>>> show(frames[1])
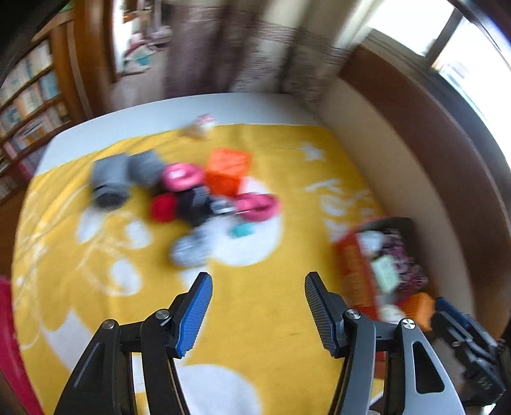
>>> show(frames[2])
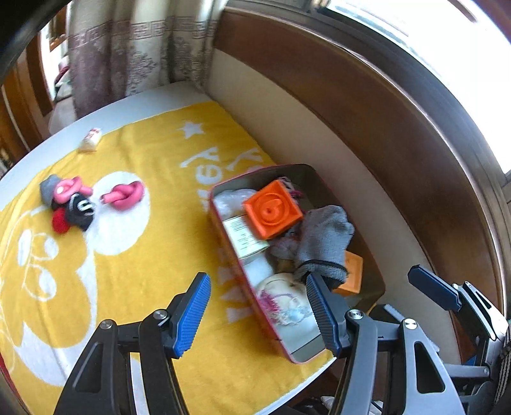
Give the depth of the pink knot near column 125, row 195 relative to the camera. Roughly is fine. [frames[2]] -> 25cm.
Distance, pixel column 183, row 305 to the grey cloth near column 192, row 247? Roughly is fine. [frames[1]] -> 14cm.
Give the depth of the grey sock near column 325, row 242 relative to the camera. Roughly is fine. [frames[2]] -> 20cm.
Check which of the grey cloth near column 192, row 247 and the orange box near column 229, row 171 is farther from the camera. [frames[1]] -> The orange box.
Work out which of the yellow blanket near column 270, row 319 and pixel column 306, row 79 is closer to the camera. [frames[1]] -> The yellow blanket near column 270, row 319.
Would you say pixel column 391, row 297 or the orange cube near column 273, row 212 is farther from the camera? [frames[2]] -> Pixel column 391, row 297.
